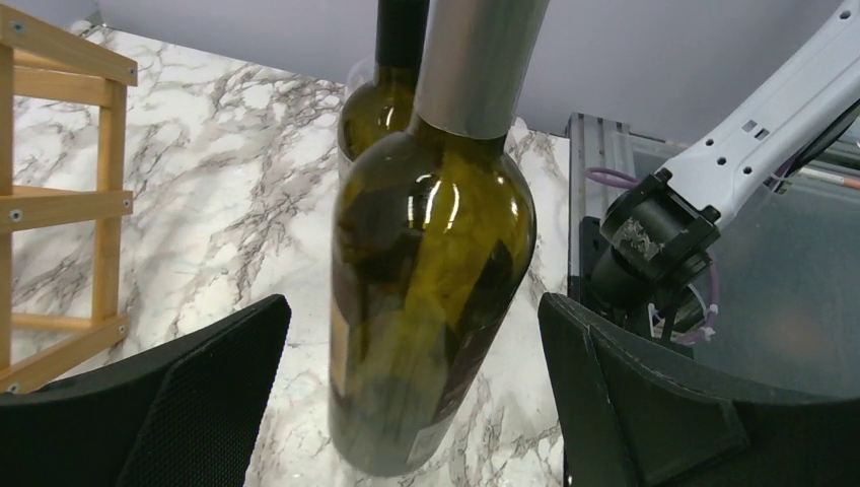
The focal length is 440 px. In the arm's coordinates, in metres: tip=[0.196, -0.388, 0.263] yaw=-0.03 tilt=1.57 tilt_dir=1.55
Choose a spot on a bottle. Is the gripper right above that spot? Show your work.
Bottle: pixel (434, 233)
Spot straight below the gripper: (412, 304)
Error right in the picture ≈ 0.003 m
Error up in the picture ≈ 0.000 m
Picture right, in the arm's axes = (cos(yaw), sin(yaw)) = (cos(-0.03), sin(-0.03)) = (1.000, -0.030)
Picture up, in the arm's axes = (-sin(yaw), cos(yaw)) = (0.030, 1.000)
Move = error right × picture right + error up × picture up = 0.003 × (1.000, -0.030) + 0.000 × (0.030, 1.000) = (0.003, 0.000) m
Target = tip + move = (0.196, -0.388) + (0.003, 0.000) = (0.199, -0.388) m
Distance to move = √(0.003² + 0.000²) = 0.003 m
Lined up (within 0.02 m)? 0.003 < 0.02, so yes
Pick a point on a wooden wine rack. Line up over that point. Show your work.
Wooden wine rack: pixel (52, 76)
Spot straight below the gripper: (412, 304)
Error right in the picture ≈ -0.263 m
Error up in the picture ≈ 0.218 m
Picture right, in the arm's axes = (cos(yaw), sin(yaw)) = (cos(-0.03), sin(-0.03)) = (1.000, -0.030)
Picture up, in the arm's axes = (-sin(yaw), cos(yaw)) = (0.030, 1.000)
Move = error right × picture right + error up × picture up = -0.263 × (1.000, -0.030) + 0.218 × (0.030, 1.000) = (-0.256, 0.226) m
Target = tip + move = (0.196, -0.388) + (-0.256, 0.226) = (-0.060, -0.162) m
Distance to move = √((-0.256)² + 0.226²) = 0.341 m
Lined up before moving (within 0.02 m)? 0.341 ≥ 0.02, so no
